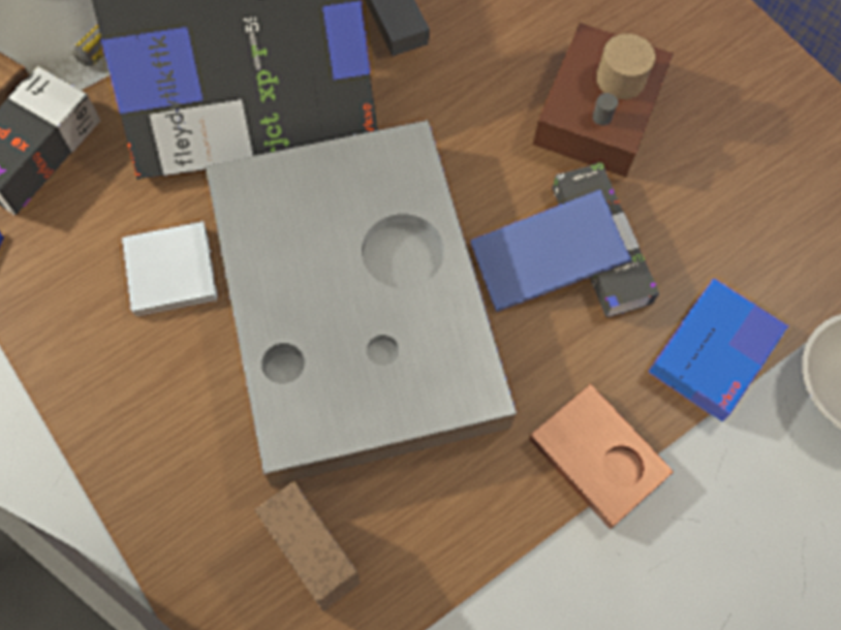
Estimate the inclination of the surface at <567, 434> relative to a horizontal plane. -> 0 deg
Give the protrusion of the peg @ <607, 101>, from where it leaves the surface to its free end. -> 17 mm
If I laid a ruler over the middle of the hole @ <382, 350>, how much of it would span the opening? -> 19 mm
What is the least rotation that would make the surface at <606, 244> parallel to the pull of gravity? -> 75 deg
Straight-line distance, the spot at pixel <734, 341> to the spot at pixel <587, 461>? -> 115 mm
